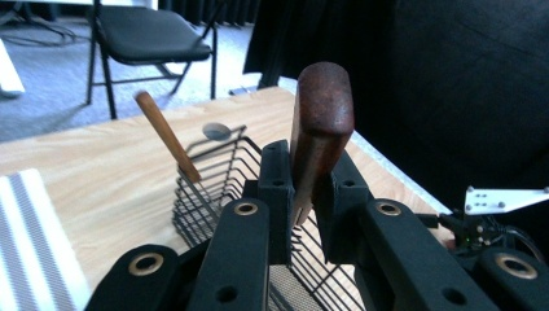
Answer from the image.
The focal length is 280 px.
distance camera to the surface at x=75, y=58: 1.48m.
the surface at x=249, y=16 camera distance: 2.46m.
closest between the surface at x=346, y=277 and the surface at x=78, y=108: The surface at x=346, y=277.
the surface at x=66, y=91 vs the surface at x=64, y=17 nearer: The surface at x=66, y=91.
estimated depth of the surface at x=342, y=27: 1.39m.
estimated 3D distance, the surface at x=66, y=91 to the surface at x=64, y=17: 0.74m.
